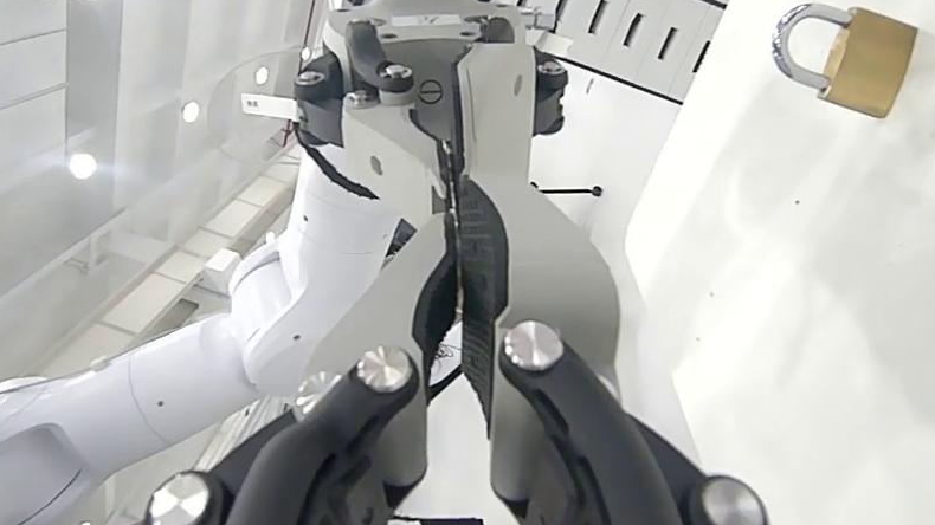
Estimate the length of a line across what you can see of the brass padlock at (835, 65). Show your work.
Real size: about 4.4 cm
Endpoints: (825, 98), (855, 8)
Size in pixels = sqrt((855 - 825)^2 + (98 - 8)^2) = 95 px
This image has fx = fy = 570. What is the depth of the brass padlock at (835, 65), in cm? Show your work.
Depth = focal length * real size / size in pixels = 570 * 4.4 / 95 = 26.4 cm
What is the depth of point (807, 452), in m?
0.246
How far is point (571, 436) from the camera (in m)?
0.074
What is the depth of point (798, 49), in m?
0.358
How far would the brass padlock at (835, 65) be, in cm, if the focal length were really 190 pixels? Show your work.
Depth = focal length * real size / size in pixels = 190 * 4.4 / 95 = 8.8 cm
